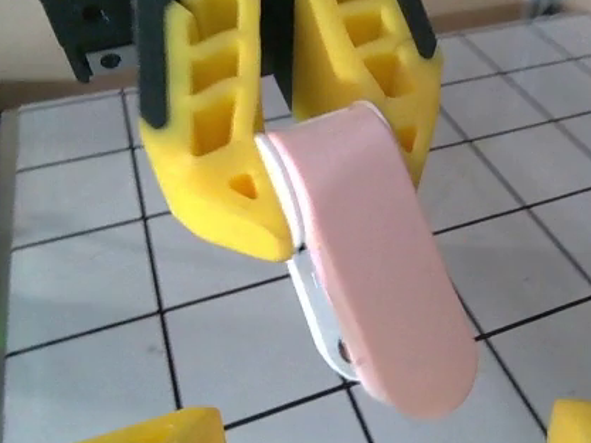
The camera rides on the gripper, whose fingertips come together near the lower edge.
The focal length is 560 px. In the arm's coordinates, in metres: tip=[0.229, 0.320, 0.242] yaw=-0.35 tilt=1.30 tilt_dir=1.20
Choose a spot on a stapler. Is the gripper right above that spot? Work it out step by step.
Stapler: at (381, 286)
Going straight down, the gripper lands: below the image
Offset right in the image: about 0.000 m
Offset up in the image: about 0.024 m
Image right, in the arm's axes = (cos(yaw), sin(yaw)) = (cos(-0.35), sin(-0.35)) = (0.939, -0.343)
Image up, in the arm's axes = (-sin(yaw), cos(yaw)) = (0.343, 0.939)
Move = offset right * image right + offset up * image up = 0.000 * (0.939, -0.343) + 0.024 * (0.343, 0.939) = (0.008, 0.023) m
Goal = tip + move = (0.229, 0.320) + (0.008, 0.023) = (0.237, 0.343) m
Distance to move = sqrt(0.008^2 + 0.023^2) = 0.024 m
Lined up (within 0.02 m)? 0.024 >= 0.02, so no
